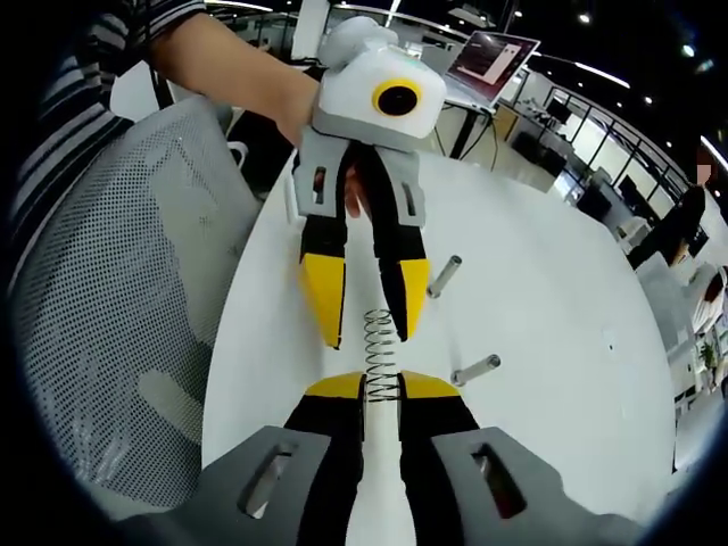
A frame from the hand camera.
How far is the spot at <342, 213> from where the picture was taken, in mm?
134

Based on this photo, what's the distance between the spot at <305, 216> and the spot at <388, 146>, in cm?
7.6

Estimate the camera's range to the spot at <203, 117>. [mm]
167

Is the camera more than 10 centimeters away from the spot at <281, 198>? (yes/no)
Yes

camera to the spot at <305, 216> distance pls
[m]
0.125

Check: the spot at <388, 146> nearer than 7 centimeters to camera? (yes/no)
No

